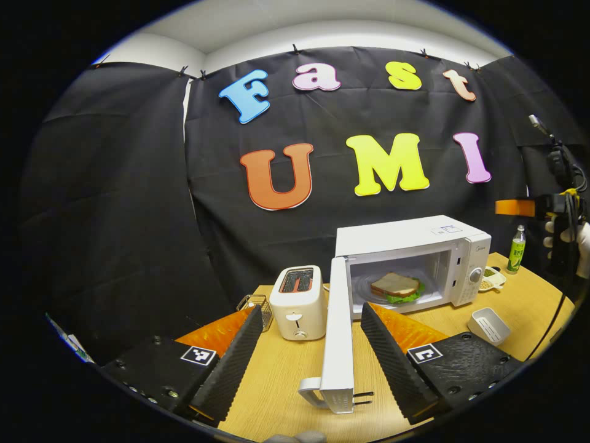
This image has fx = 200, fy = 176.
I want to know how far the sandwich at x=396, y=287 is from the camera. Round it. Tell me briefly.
I'd say 44 cm.
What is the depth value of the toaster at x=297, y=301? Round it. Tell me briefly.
It's 38 cm away.
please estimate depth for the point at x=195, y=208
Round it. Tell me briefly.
Its depth is about 75 cm.
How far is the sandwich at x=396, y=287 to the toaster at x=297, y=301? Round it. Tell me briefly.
My estimate is 26 cm.
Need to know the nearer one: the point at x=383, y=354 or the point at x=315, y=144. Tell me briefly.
I'd say the point at x=383, y=354.
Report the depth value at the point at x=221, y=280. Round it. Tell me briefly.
80 cm or so.
